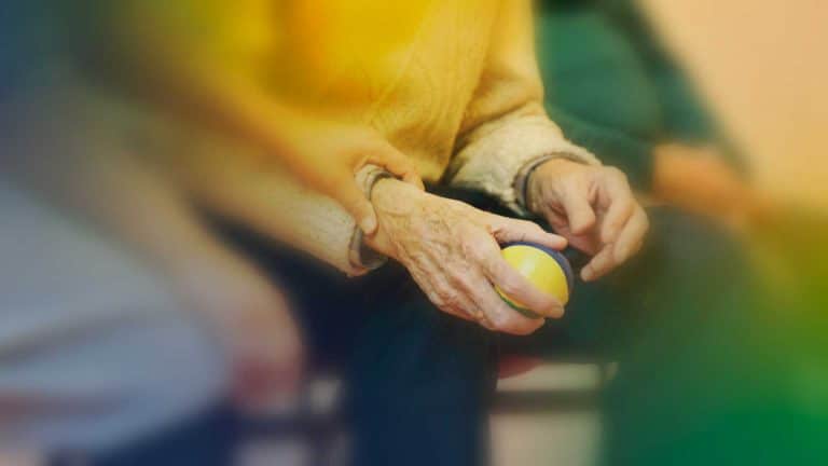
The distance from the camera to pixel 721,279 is 1106 mm.
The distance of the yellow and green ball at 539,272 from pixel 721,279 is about 163 mm.
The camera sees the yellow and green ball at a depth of 1053 mm.
